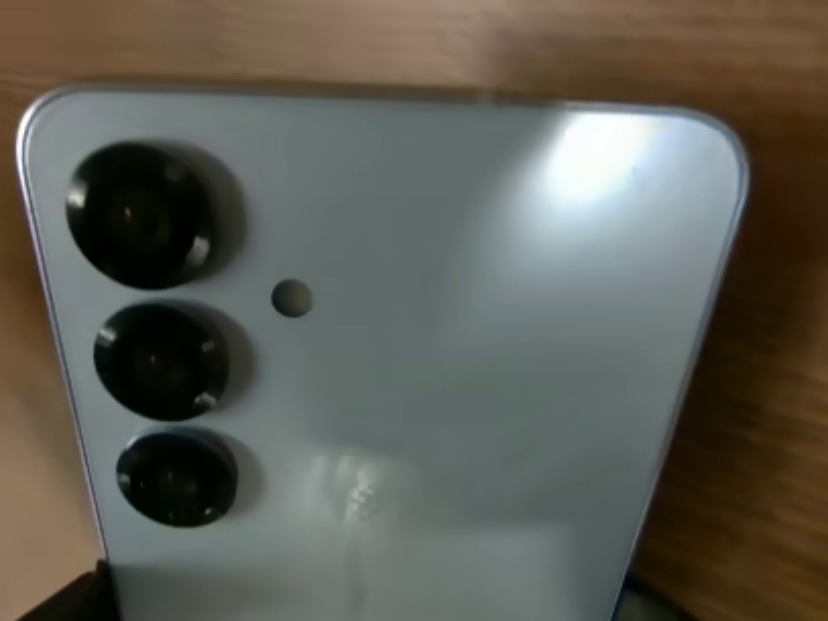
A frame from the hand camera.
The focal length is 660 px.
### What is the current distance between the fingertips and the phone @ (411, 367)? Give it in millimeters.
About 42 mm from the phone @ (411, 367).

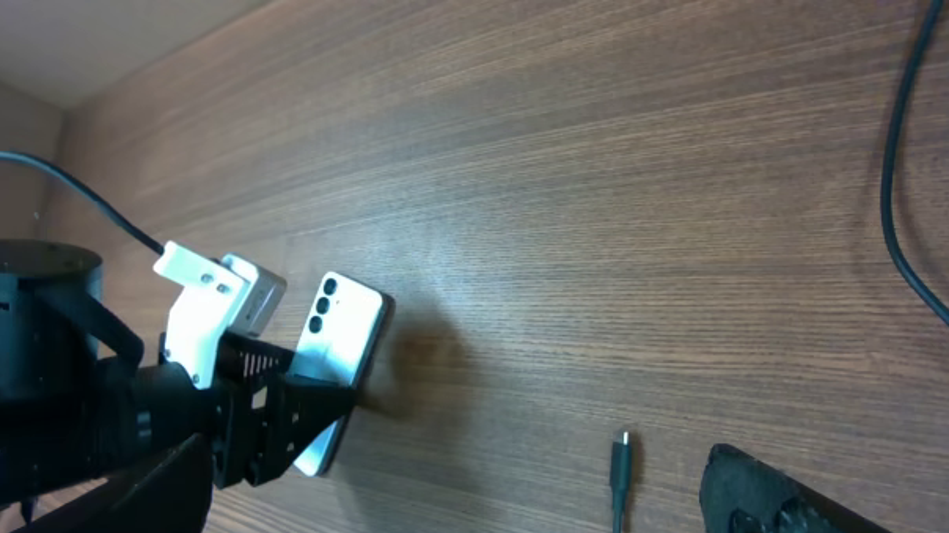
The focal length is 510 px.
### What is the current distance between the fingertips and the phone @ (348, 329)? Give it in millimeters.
About 293 mm from the phone @ (348, 329).

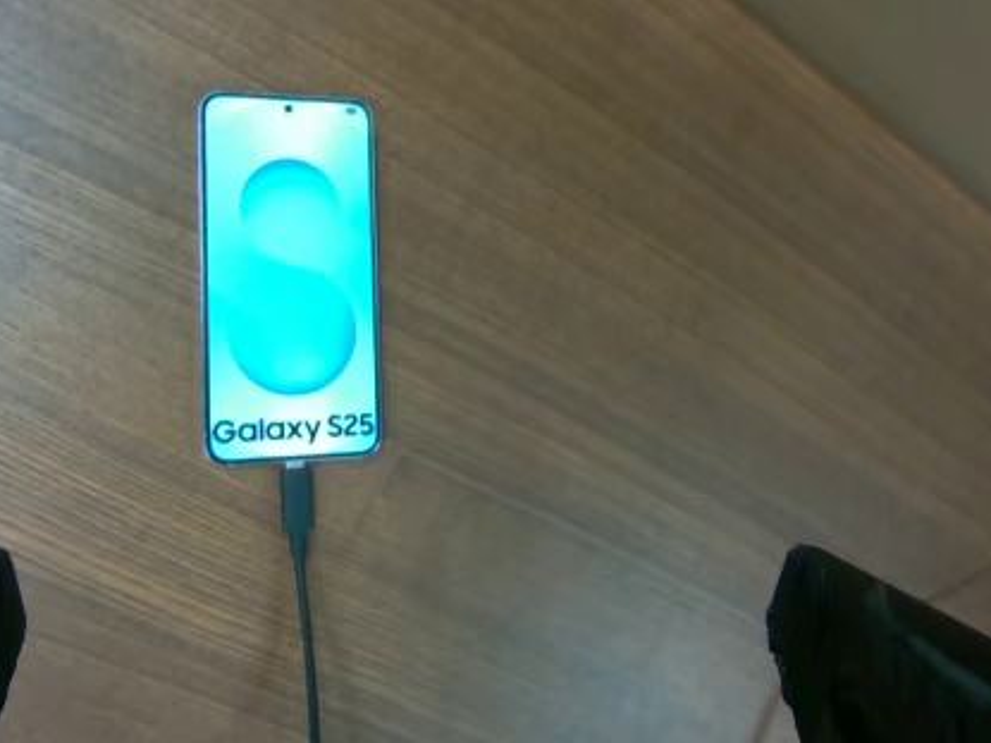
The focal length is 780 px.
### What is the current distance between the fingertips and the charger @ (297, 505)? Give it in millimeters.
About 227 mm from the charger @ (297, 505).

